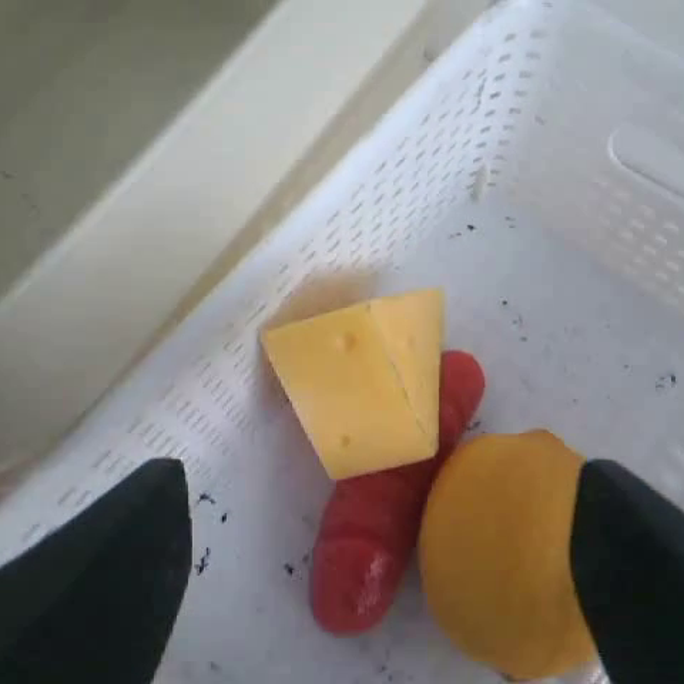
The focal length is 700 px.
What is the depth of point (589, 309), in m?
0.253
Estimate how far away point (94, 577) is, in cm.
8.3
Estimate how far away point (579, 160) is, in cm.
22.9
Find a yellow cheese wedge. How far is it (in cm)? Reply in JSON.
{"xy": [355, 366], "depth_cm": 18.7}
